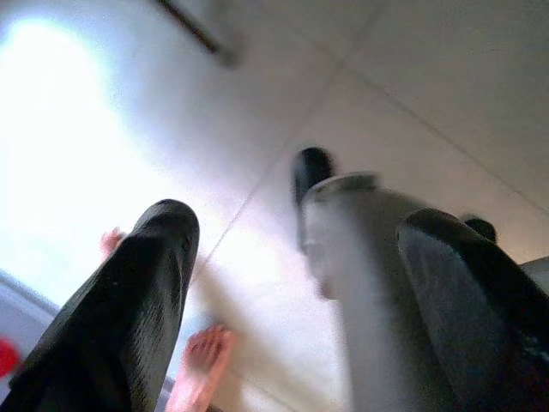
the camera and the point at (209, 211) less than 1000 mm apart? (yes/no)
Yes
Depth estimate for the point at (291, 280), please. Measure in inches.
25.9 in
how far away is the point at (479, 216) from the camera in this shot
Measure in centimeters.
62.5 cm
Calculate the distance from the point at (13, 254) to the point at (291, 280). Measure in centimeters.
54.6 cm
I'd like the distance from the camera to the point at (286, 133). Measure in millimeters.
623 mm
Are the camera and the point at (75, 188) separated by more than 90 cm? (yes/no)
No
